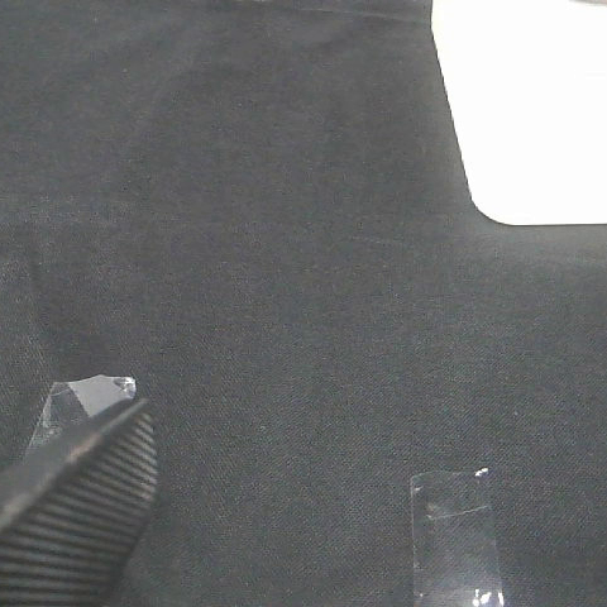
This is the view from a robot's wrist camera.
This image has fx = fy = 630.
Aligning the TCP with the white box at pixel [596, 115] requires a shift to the right.
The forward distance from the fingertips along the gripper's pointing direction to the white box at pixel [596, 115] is 313 mm.
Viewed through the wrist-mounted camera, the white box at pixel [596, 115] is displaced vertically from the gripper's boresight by 26 mm up.
